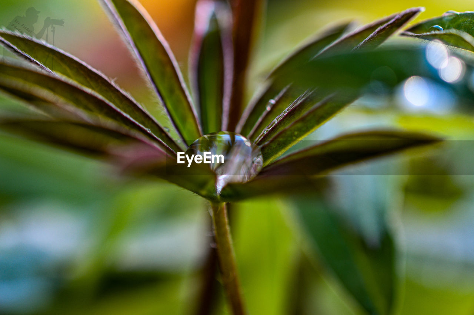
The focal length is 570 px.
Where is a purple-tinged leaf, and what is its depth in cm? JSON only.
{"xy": [346, 152], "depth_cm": 5.9}
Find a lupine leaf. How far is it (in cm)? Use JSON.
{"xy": [341, 46], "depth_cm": 6.4}
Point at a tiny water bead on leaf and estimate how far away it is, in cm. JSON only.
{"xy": [233, 157], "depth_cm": 6.1}
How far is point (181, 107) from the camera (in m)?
0.073
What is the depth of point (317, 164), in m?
0.059
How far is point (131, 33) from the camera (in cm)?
6.9
